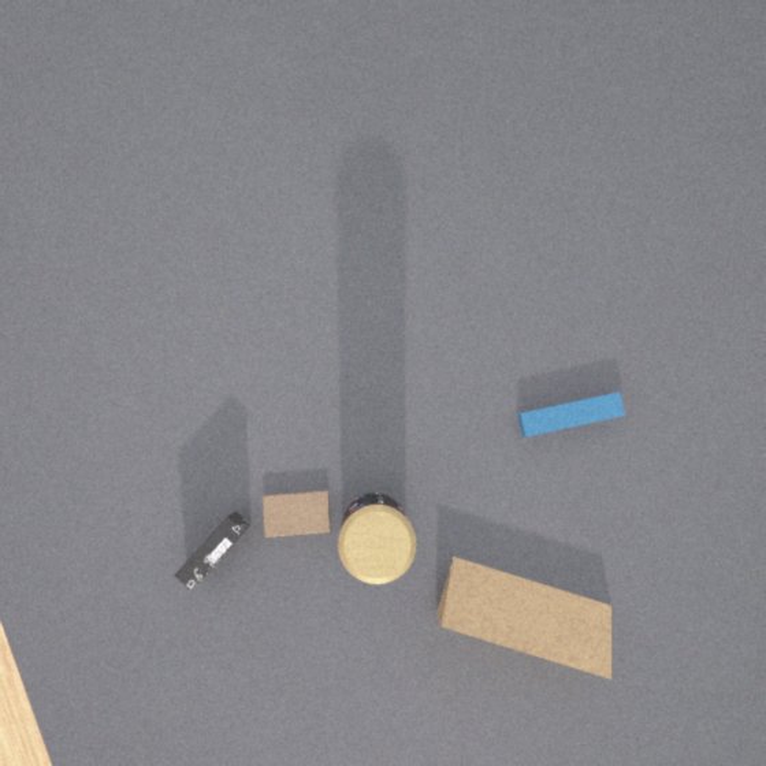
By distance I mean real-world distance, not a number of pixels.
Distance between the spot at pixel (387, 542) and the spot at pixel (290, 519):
0.146 m
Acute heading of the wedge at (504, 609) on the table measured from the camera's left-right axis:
17 degrees
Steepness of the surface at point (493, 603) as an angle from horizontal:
43 degrees
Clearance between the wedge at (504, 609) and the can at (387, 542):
0.045 m
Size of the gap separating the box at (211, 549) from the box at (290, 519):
0.012 m
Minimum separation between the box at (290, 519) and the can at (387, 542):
0.010 m
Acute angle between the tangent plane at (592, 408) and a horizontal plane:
0 degrees
